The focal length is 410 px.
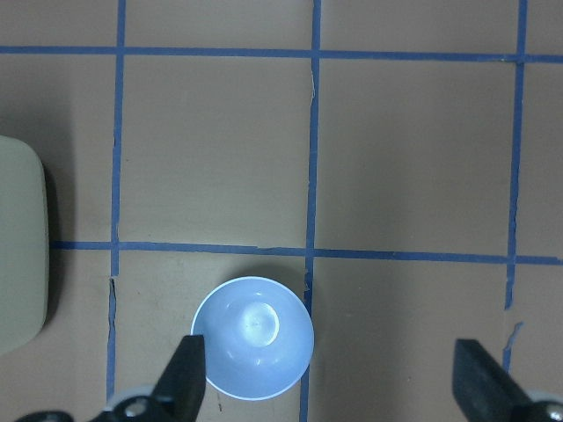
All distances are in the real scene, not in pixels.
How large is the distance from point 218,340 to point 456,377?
1.182 feet

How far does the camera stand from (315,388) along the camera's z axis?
51.1cm

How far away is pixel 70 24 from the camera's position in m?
0.489

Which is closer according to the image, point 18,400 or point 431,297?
point 431,297

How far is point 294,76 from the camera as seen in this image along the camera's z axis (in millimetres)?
478

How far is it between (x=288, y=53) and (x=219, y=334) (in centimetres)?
33.6

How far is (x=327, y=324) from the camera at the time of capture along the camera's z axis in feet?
1.648

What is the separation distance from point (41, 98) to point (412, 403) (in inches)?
23.18

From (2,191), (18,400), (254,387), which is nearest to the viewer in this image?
(2,191)

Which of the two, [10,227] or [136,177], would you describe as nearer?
[10,227]

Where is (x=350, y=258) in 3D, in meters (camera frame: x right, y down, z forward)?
(0.081, 0.056, 0.492)

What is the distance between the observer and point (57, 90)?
0.496 metres

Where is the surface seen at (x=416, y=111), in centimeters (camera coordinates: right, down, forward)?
(15.4, -11.8, 47.2)

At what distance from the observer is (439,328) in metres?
0.491

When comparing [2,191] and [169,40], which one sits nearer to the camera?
[2,191]

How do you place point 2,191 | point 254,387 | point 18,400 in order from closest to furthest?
point 2,191
point 254,387
point 18,400

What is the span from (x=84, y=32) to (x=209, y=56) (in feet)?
0.509

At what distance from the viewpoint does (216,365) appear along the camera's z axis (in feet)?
1.499

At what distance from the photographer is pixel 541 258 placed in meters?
0.476

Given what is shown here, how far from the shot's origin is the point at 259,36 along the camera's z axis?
18.78 inches

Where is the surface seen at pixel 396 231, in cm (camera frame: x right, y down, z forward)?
(13.4, 2.2, 48.5)

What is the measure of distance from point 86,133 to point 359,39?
1.132 feet

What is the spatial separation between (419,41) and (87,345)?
0.550 meters
